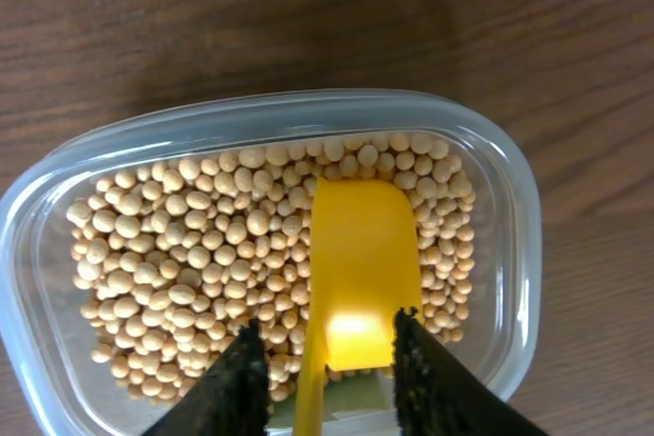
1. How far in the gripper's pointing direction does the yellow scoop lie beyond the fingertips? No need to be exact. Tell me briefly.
Estimated 0.02 m.
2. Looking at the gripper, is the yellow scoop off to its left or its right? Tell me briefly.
I'm going with right.
